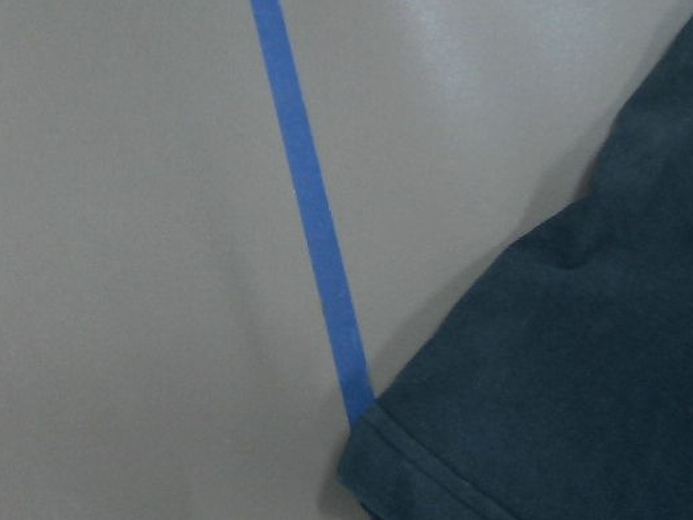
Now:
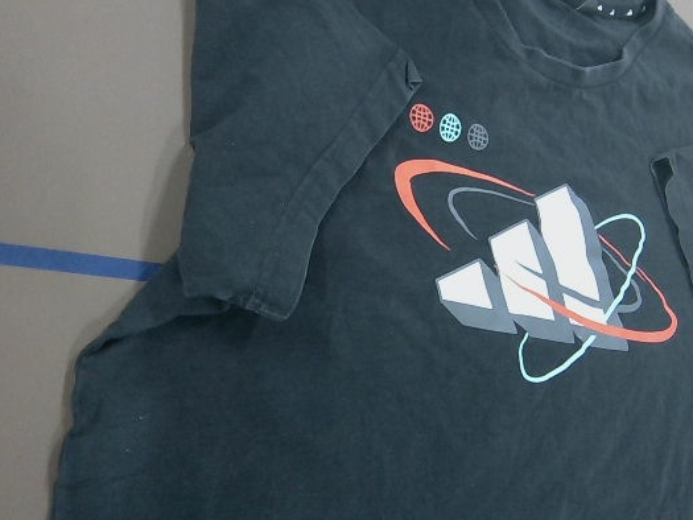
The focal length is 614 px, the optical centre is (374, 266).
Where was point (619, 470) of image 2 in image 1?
out of view
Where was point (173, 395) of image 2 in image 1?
out of view
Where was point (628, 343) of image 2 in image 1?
out of view
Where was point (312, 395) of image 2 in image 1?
out of view
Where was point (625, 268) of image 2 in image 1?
out of view
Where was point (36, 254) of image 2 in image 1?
out of view
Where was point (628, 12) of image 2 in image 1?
out of view
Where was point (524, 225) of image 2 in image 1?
out of view
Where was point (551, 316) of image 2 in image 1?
out of view
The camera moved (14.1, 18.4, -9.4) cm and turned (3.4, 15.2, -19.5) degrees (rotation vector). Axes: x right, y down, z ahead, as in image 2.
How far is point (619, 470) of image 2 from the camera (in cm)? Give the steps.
In image 1: out of view, so can't triangulate
Depth ~ 42.6 cm
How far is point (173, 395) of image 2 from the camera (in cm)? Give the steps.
In image 1: out of view, so can't triangulate
Depth ~ 29.9 cm
